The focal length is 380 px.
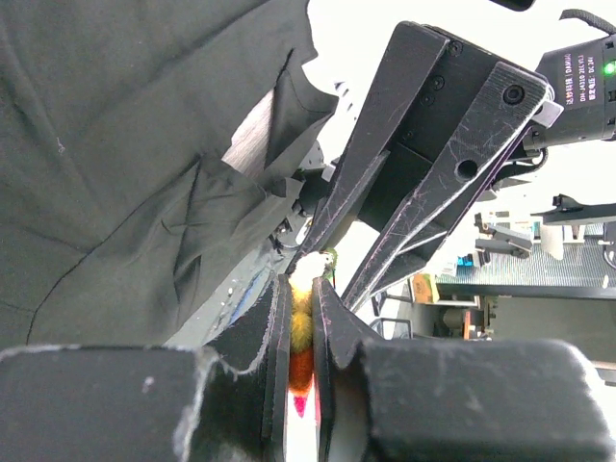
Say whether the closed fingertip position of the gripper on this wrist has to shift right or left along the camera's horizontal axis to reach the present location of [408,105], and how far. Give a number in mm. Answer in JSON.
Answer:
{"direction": "right", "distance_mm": 46}

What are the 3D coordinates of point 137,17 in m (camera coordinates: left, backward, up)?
(0.138, -0.301, 0.173)

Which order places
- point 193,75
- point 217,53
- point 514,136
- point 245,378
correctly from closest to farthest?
point 245,378 → point 514,136 → point 193,75 → point 217,53

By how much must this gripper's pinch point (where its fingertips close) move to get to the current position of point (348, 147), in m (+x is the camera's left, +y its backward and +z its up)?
(-0.021, -0.014, 0.055)

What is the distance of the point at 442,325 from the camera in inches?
202.76

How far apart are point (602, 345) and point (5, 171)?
556.6cm

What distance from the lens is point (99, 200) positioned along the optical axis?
0.266 m

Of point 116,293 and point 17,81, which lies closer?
point 17,81

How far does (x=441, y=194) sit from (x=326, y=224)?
4.8 centimetres

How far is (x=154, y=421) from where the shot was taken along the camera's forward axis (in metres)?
0.030

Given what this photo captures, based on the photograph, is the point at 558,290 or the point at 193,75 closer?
the point at 193,75

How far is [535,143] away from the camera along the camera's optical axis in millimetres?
231

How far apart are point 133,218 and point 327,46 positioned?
50.8cm

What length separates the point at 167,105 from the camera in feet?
1.065

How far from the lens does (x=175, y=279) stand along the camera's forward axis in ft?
1.060

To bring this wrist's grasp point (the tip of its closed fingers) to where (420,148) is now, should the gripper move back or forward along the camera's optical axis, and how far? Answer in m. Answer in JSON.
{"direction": "forward", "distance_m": 0.035}

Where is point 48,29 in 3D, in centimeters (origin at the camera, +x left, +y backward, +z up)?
(16.6, -23.9, 13.0)

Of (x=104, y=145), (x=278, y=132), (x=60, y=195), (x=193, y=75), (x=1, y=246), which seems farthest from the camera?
(x=278, y=132)

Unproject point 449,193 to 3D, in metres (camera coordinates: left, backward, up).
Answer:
(-0.057, -0.153, 0.016)

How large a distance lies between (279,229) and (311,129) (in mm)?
135

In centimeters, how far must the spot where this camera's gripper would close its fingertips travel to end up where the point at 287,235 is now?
32.9

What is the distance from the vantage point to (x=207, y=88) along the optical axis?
0.371 metres

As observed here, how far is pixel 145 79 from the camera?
30.6 cm

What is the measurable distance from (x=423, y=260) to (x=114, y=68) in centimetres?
26.1

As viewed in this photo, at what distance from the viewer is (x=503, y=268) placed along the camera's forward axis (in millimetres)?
4492

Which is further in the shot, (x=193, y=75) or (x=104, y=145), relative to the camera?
(x=193, y=75)

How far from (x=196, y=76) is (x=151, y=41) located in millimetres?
51
